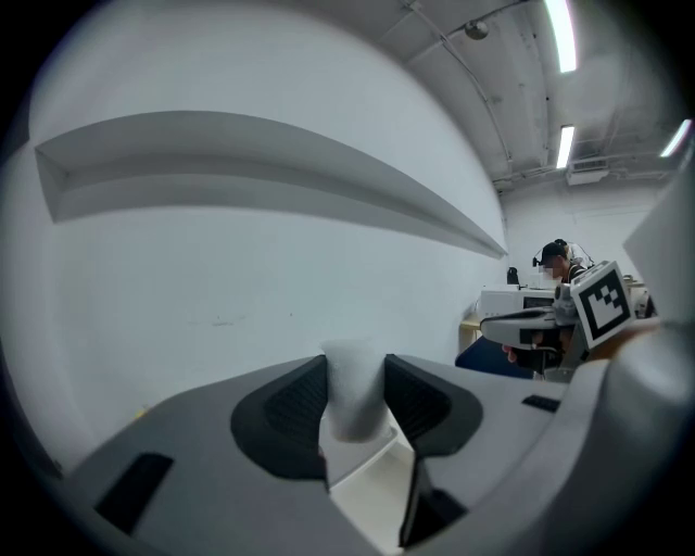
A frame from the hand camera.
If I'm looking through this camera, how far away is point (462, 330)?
1154 millimeters

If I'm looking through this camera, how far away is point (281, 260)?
416 millimeters

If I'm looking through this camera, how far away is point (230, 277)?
343 millimeters

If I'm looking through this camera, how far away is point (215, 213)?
318 millimeters

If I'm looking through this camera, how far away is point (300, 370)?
76 millimeters

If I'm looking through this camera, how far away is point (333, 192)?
510 millimeters

